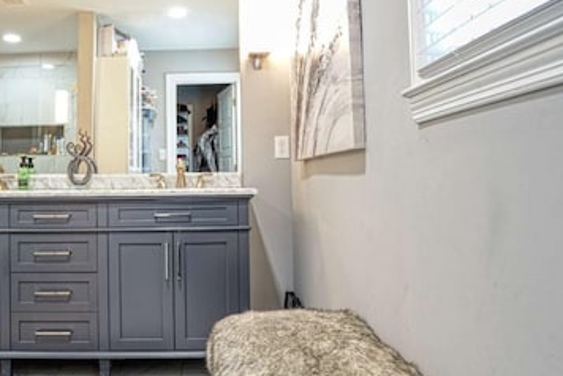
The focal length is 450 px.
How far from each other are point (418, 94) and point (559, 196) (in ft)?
1.38

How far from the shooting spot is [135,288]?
2.13 m

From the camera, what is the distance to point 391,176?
1.21 metres

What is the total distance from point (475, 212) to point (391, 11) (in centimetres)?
58

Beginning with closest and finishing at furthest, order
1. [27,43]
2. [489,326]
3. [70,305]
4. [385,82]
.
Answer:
[489,326]
[385,82]
[70,305]
[27,43]

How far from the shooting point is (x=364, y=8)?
133cm

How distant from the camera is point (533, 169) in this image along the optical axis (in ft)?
2.31

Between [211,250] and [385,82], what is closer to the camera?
[385,82]

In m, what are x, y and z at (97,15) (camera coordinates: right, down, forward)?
(-1.13, -1.06, 2.55)

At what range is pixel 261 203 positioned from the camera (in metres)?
2.61

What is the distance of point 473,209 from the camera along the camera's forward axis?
858mm

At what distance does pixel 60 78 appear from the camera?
8.26ft

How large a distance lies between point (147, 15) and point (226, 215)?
1360 mm

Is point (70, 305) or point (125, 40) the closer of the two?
point (70, 305)

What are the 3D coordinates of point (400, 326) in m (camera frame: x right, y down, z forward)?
(0.28, 0.34, 1.18)

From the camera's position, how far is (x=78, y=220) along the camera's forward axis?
2103 mm

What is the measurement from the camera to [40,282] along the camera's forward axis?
2.07 m

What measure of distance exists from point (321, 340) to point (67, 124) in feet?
6.80

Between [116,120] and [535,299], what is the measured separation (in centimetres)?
234

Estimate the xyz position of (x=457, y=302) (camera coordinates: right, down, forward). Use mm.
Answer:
(324, 214, 926)

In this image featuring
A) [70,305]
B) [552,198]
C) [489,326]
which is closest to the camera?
[552,198]

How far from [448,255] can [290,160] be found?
173 cm

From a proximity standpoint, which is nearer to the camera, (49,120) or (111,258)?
(111,258)
